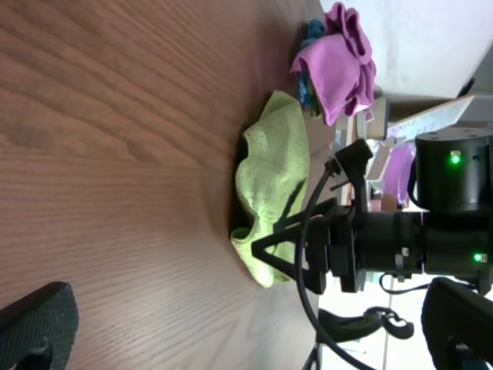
how far from the green cloth at [270, 177] are the gripper tips right now
A) 9 inches
B) 6 inches
C) 4 inches
D) 13 inches
Answer: D
